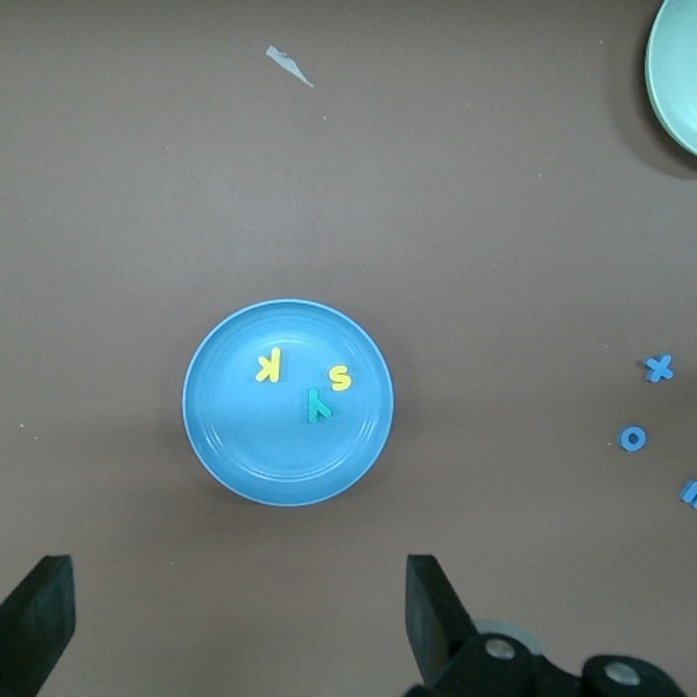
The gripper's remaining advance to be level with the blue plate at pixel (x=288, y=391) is 382 mm.
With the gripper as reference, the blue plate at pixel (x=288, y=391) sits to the right.
